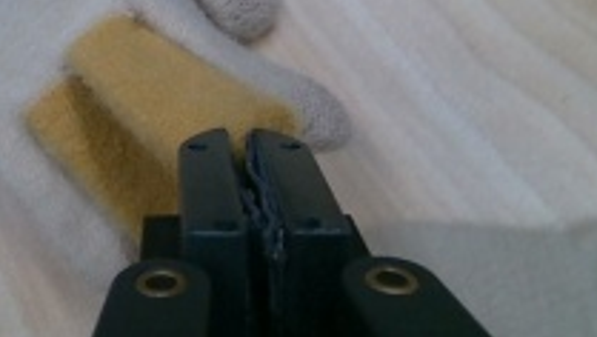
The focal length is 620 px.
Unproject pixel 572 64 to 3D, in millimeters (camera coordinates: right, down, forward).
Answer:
(75, -30, 188)

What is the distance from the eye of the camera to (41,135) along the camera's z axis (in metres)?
0.145

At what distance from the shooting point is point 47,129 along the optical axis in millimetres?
143

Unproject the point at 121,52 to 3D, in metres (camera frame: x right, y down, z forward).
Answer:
(-0.041, -0.027, 0.138)

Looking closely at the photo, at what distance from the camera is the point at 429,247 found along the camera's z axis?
17.2cm

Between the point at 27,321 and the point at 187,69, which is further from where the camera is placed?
the point at 27,321

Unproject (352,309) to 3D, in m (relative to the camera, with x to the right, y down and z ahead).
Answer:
(0.006, 0.015, 0.071)

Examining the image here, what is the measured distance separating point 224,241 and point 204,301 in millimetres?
11

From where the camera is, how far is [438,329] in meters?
0.067

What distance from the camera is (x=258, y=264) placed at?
8.7 cm

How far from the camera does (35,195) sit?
15.2cm

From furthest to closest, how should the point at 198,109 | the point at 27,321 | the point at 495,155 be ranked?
the point at 495,155
the point at 27,321
the point at 198,109

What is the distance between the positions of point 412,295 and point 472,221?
0.352 feet

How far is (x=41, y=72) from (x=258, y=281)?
9.6cm

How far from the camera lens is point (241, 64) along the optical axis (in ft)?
0.521

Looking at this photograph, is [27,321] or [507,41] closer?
[27,321]

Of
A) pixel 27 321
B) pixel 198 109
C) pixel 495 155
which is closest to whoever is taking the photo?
pixel 198 109

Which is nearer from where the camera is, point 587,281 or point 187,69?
point 187,69

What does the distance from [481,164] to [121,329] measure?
13.6cm

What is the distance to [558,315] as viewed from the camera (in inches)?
6.41

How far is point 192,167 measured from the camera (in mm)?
94
